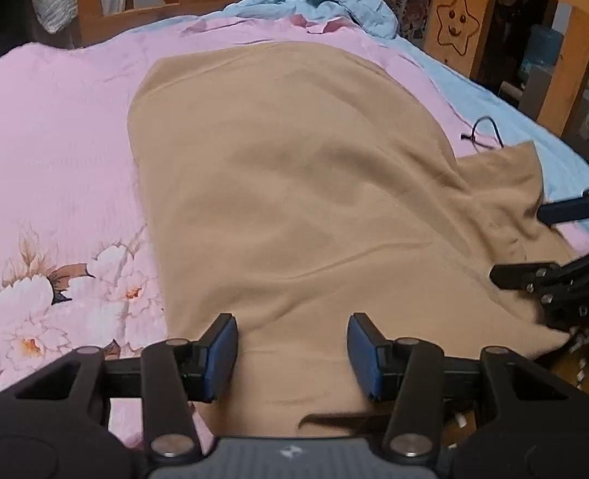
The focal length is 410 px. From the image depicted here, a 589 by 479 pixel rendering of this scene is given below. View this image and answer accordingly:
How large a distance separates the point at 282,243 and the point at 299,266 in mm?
14

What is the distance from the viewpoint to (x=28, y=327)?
20.2 centimetres

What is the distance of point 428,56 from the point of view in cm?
62.9

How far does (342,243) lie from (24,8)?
1006 mm

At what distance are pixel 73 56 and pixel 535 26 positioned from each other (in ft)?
6.907

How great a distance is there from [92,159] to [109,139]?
3.5 cm

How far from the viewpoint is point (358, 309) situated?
0.164 metres

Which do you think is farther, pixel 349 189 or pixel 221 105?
pixel 221 105

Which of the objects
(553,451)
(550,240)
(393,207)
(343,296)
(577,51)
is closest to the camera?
(553,451)

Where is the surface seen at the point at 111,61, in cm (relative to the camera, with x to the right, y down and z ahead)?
(-25.7, -24.8, 49.0)

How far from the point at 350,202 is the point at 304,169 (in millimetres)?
29

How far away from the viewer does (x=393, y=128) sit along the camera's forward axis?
25.7 centimetres

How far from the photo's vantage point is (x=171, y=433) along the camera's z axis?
0.063 metres

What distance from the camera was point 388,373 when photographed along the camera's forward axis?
0.348 ft

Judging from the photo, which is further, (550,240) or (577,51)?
(577,51)

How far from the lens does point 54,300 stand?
220 mm

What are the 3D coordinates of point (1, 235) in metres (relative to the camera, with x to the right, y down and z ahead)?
(-0.221, -0.001, 0.249)

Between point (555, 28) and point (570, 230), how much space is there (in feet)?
7.041

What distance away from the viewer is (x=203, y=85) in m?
0.263

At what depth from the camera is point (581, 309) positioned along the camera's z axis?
0.183 m

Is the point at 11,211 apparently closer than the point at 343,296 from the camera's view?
No

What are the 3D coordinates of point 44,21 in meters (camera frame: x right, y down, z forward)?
(-0.624, -0.539, 0.760)

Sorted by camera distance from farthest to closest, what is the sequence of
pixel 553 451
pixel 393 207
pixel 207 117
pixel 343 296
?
pixel 207 117, pixel 393 207, pixel 343 296, pixel 553 451
